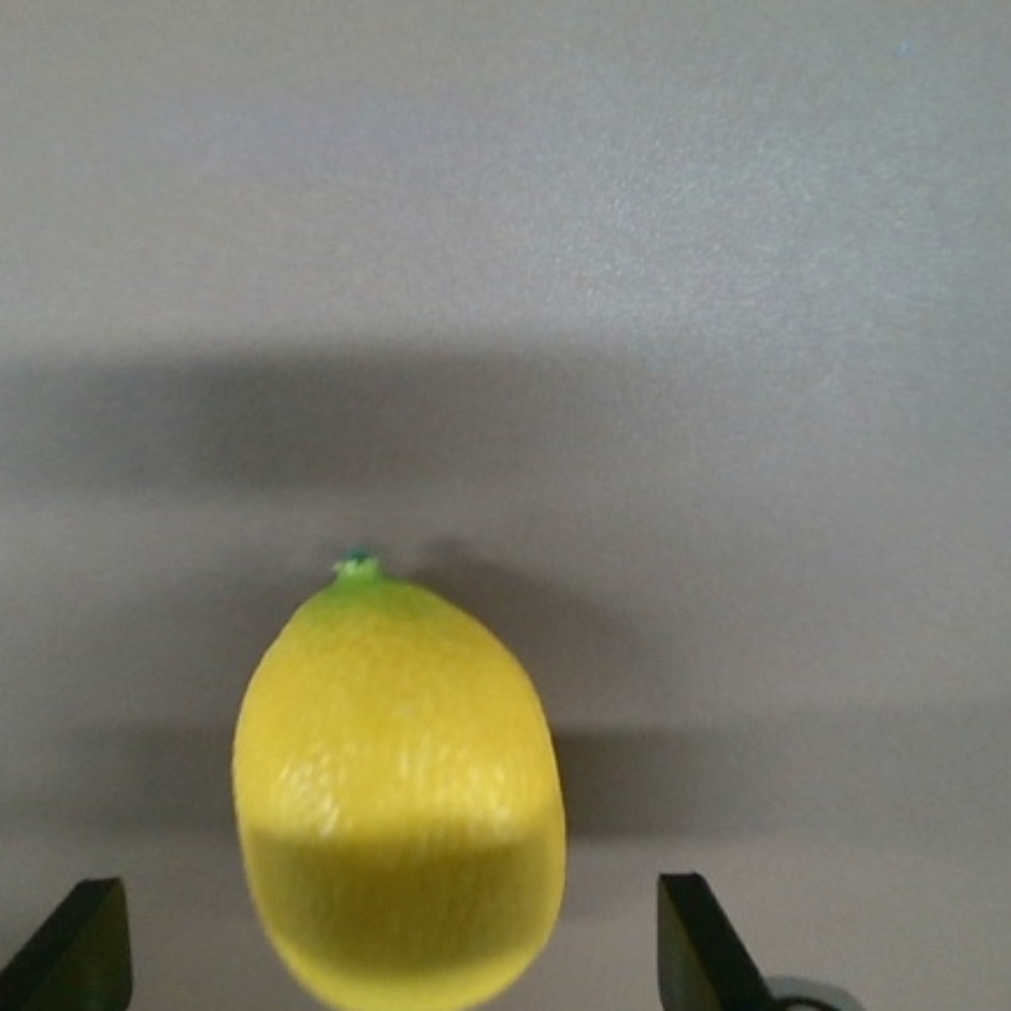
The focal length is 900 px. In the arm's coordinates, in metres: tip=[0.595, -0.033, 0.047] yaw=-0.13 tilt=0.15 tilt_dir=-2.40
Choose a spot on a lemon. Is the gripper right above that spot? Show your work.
Lemon: at (400, 793)
Spot straight below the gripper: (395, 888)
Error right in the image ≈ 0.002 m
Error up in the image ≈ 0.021 m
Image right, in the arm's axes = (cos(yaw), sin(yaw)) = (cos(-0.13), sin(-0.13)) = (0.992, -0.130)
Image up, in the arm's axes = (-sin(yaw), cos(yaw)) = (0.130, 0.992)
Move = error right × image right + error up × image up = 0.002 × (0.992, -0.130) + 0.021 × (0.130, 0.992) = (0.005, 0.021) m
New position = tip + move = (0.595, -0.033) + (0.005, 0.021) = (0.600, -0.012) m
Distance to move = √(0.005² + 0.021²) = 0.022 m
Lined up (within 0.02 m)? 0.022 ≥ 0.02, so no
